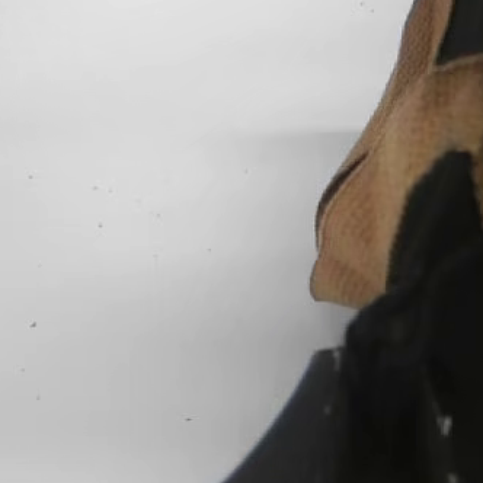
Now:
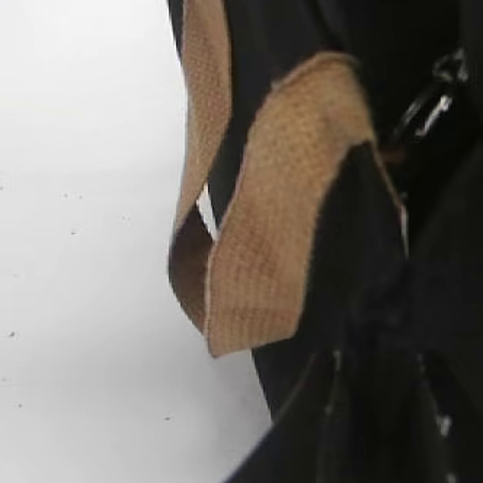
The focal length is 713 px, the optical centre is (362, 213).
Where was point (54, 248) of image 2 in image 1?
[82, 237]
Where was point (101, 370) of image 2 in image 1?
[124, 363]
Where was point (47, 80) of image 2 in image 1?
[83, 71]
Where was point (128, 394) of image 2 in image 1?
[152, 390]
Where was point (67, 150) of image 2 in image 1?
[100, 141]
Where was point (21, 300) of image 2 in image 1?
[46, 288]
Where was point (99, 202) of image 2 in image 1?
[130, 194]
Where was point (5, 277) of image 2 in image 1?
[31, 264]
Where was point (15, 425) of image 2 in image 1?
[34, 415]
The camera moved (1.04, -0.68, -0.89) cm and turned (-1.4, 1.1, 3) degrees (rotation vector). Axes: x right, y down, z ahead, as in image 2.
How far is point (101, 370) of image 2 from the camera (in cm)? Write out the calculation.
In image 1: (124, 363)
Lens distortion: small
Without the rotation = (124, 363) rotated by (1.4, -1.1, -3) degrees = (118, 358)
Disparity in x = 118 − 101 = 17 px
Pixels from centre = 118 − 362 = -244 px
Depth = (focal length × move right − pixels from centre × move ahead) ÷ disparity = (713 × 1.04 − (-244) × (-0.89)) ÷ 17 = (741.52 − 217.16) ÷ 17 = 524.36 ÷ 17 = 30.8 cm
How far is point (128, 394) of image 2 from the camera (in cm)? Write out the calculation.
In image 1: (152, 390)
Lens distortion: small
Without the rotation = (152, 390) rotated by (1.4, -1.1, -3) degrees = (147, 384)
Disparity in x = 147 − 128 = 19 px
Pixels from centre = 147 − 362 = -215 px
Depth = (focal length × move right − pixels from centre × move ahead) ÷ disparity = (713 × 1.04 − (-215) × (-0.89)) ÷ 19 = (741.52 − 191.35) ÷ 19 = 550.17 ÷ 19 = 29.0 cm
